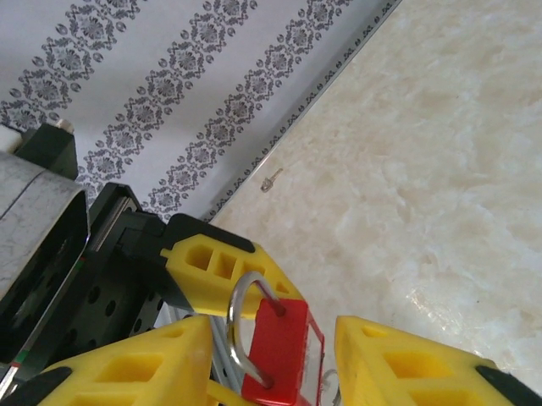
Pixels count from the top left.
Which one is farther, camera-wise: the spot at [77, 54] or the rail at [334, 78]? rail at [334, 78]
What's the z-distance of the key at [271, 179] from the camera in metres? Just the number. 0.595
Could you estimate how far the spot at [102, 134] is from the camera in metres? Just the number. 0.575
Let me know the depth of the spot at [389, 226]. Give it in metres. Just the number. 0.396
Report the point-to-point distance between the rail at [334, 78] and the spot at [519, 207]. Give it in metres. Just the number. 0.422
How far away from the viewer does the spot at [345, 279] sit in metres? Just the number. 0.402
